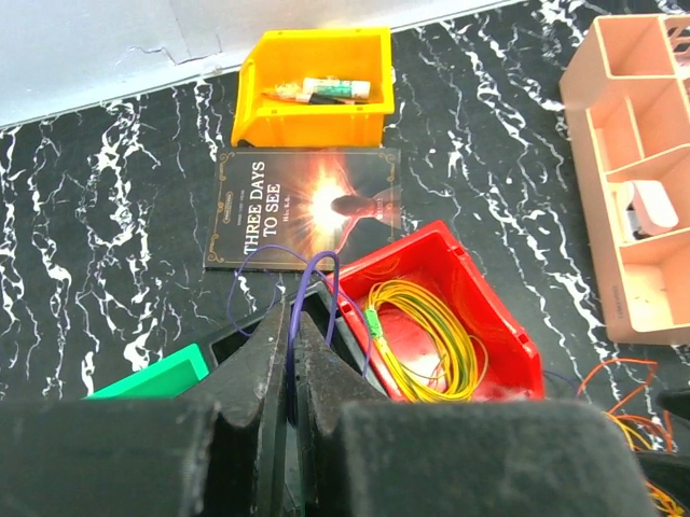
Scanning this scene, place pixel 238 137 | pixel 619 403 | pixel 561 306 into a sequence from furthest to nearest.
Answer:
pixel 238 137 > pixel 561 306 > pixel 619 403

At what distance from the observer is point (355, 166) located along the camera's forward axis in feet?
1.726

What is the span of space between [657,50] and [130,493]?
0.629 metres

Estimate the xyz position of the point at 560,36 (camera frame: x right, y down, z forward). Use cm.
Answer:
(27.3, -28.5, 62.4)

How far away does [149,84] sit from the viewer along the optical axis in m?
0.595

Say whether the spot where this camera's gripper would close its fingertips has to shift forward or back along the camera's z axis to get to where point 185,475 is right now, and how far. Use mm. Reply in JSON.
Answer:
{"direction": "back", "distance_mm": 118}

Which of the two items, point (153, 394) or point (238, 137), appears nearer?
point (153, 394)

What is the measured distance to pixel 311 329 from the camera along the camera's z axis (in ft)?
0.397

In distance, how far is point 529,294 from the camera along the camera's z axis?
0.487 metres

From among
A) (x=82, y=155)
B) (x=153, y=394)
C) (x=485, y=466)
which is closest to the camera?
(x=485, y=466)

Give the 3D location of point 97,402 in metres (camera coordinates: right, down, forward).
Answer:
(-0.018, 0.010, 0.032)

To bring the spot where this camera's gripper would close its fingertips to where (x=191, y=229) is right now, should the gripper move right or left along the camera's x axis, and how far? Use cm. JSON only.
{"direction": "left", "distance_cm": 15.6}

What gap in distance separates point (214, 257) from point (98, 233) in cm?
14.7

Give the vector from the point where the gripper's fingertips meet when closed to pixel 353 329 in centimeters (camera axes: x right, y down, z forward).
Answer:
(2.4, 3.9, 23.9)

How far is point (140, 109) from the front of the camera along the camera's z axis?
0.581 m

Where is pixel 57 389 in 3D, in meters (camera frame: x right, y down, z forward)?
(-0.291, 0.133, 0.441)

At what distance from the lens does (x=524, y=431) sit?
0.034m

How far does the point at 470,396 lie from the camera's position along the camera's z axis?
40.9 cm

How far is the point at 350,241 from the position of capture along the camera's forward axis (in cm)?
49.8

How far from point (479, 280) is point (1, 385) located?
1.575ft

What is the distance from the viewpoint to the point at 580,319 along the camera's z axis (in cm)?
47.7

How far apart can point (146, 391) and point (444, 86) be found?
0.487 m

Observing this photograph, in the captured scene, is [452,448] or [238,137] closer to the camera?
[452,448]

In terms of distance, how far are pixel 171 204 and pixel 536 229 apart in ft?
1.325

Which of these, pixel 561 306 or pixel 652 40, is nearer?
pixel 561 306

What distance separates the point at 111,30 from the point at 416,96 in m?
0.379

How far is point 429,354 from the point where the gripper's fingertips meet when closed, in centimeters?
33.2
